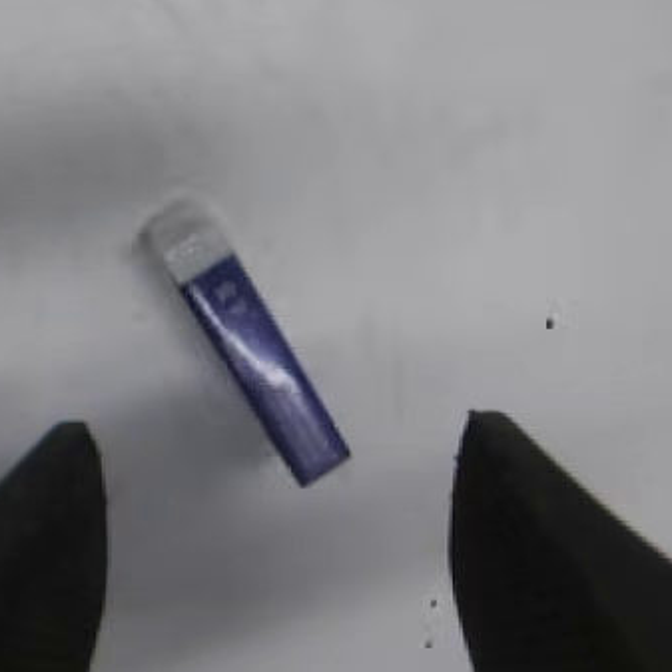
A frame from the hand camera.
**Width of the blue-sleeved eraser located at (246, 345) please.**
I'd say 1.1 centimeters.

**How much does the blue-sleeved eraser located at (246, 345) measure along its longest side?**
About 5.4 centimeters.

